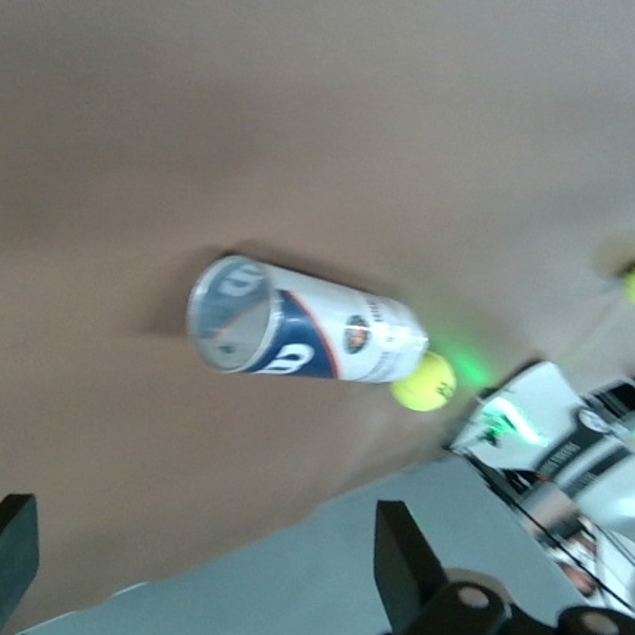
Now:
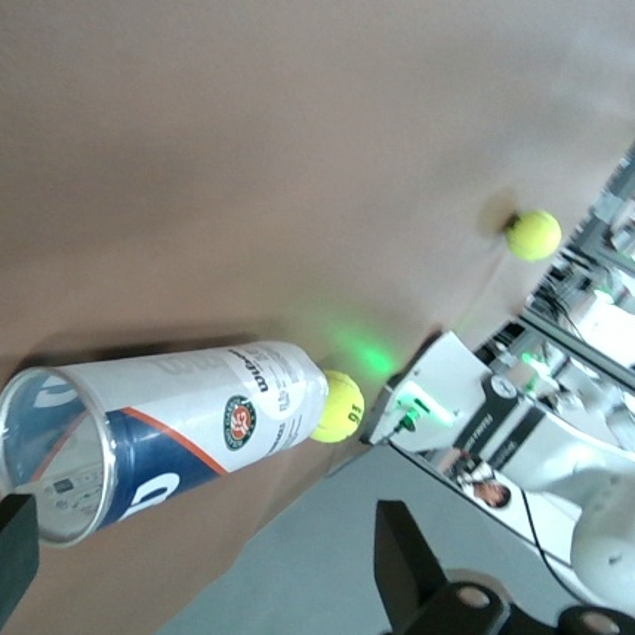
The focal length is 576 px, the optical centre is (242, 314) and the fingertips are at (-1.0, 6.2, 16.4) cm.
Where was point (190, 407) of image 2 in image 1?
[327, 308]
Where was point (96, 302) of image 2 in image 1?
[281, 225]
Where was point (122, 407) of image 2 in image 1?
[286, 289]
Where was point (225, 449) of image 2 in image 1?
[342, 349]
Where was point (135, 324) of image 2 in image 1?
[299, 250]
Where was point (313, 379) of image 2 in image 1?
[414, 332]
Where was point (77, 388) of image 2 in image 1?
[261, 272]
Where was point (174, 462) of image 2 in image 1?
[310, 338]
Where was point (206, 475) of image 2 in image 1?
[325, 366]
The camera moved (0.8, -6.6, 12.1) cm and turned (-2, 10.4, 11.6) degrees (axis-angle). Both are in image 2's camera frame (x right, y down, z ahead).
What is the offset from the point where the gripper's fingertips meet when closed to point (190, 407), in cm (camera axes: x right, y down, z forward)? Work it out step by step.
In image 1: (327, 308)
Lens distortion: small
Without the rotation = (327, 308) rotated by (2, -10.4, -11.6) degrees = (218, 282)
Shift in y = 282 − 407 = -125 px
Pixels from centre = 282 − 314 = -32 px
Depth = (focal length × move down − pixels from centre × move ahead) ÷ shift = (576 × (-6.6) − (-32) × 12.1) ÷ (-125) = (-3801.6 − (-387.2)) ÷ (-125) = -3414.4 ÷ (-125) = 27.3 cm
Right of the camera = (x − centre x) × depth ÷ focal length = (190 − 242) × 27.3 ÷ 576 = -2.5 cm
Down from the camera = (y − centre y) × depth ÷ focal length = (407 − 314) × 27.3 ÷ 576 = 4.4 cm
Offset = (right, down, depth) − fingertips = (-2.5, 4.4, 27.3) − (-1.0, 6.2, 16.4) = (-1.5, -1.8, 10.9) cm
Would closing now pinch that exact spot? no
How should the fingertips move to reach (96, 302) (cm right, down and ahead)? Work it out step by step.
In image 1: (281, 225)
Lens distortion: small
Without the rotation = (281, 225) rotated by (2, -10.4, -11.6) degrees = (156, 208)
Shift in y = 208 − 302 = -94 px
Pixels from centre = 208 − 314 = -106 px
Depth = (focal length × move down − pixels from centre × move ahead) ÷ shift = (576 × (-6.6) − (-106) × 12.1) ÷ (-94) = (-3801.6 − (-1282.6)) ÷ (-94) = -2519 ÷ (-94) = 26.8 cm
Right of the camera = (x − centre x) × depth ÷ focal length = (96 − 242) × 26.8 ÷ 576 = -6.8 cm
Down from the camera = (y − centre y) × depth ÷ focal length = (302 − 314) × 26.8 ÷ 576 = -0.6 cm
Offset = (right, down, depth) − fingertips = (-6.8, -0.6, 26.8) − (-1.0, 6.2, 16.4) = (-5.8, -6.8, 10.4) cm
Would closing now pinch that exact spot? no
